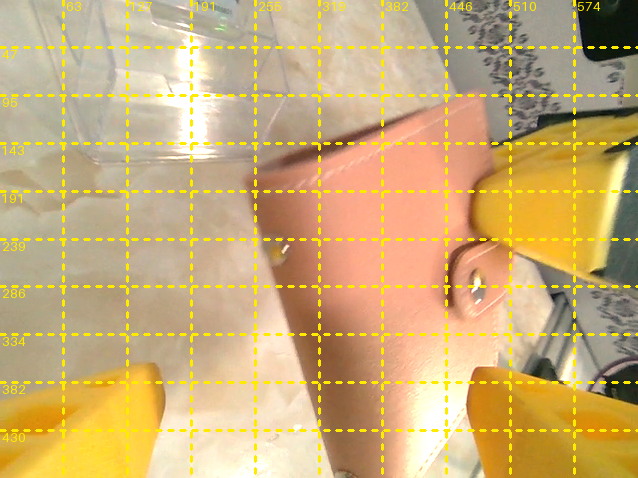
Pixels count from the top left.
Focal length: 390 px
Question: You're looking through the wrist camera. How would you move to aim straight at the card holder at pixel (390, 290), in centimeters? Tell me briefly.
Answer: Move 2 centimetres right and 2 centimetres up to align with the card holder at pixel (390, 290).

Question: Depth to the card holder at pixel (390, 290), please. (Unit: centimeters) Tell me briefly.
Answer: Looks like 10 centimetres.

